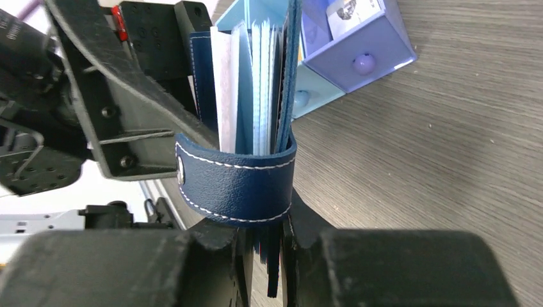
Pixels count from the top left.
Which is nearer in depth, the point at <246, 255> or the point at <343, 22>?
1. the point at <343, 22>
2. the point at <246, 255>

2

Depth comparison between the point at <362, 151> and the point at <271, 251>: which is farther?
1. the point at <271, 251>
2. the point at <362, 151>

2

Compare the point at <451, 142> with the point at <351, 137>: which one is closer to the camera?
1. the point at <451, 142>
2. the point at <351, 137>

1

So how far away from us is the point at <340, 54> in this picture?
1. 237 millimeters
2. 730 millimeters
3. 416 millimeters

1

